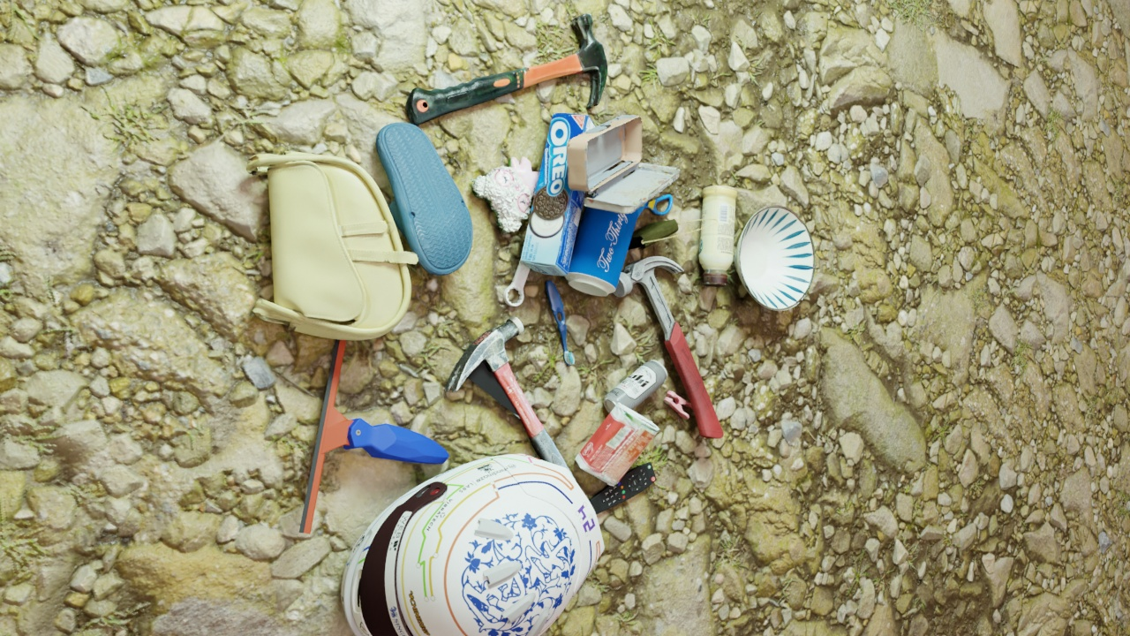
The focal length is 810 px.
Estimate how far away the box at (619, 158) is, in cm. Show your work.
Edge pixels: (567, 182), (642, 126)
True span parallel to the image plane ≈ 13.4 cm
Span in pixels = sqrt((642 - 567)^2 + (182 - 126)^2) = 94 px
Depth = focal length * true span / span in pixels = 810 * 13.4 / 94 = 115.5 cm
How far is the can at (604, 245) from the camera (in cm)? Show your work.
Edge pixels: (643, 205), (571, 287)
True span parallel to the image plane ≈ 16.1 cm
Span in pixels = sqrt((643 - 571)^2 + (287 - 205)^2) = 109 px
Depth = focal length * true span / span in pixels = 810 * 16.1 / 109 = 119.6 cm
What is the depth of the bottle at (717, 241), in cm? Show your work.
Edge pixels: (720, 185), (714, 285)
True span parallel to the image plane ≈ 16.5 cm
Span in pixels = sqrt((720 - 714)^2 + (285 - 185)^2) = 100 px
Depth = focal length * true span / span in pixels = 810 * 16.5 / 100 = 133.7 cm
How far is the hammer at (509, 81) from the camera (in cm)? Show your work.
Edge pixels: (415, 124), (600, 43)
True span parallel to the image plane ≈ 28.9 cm
Span in pixels = sqrt((600 - 415)^2 + (124 - 43)^2) = 202 px
Depth = focal length * true span / span in pixels = 810 * 28.9 / 202 = 115.9 cm
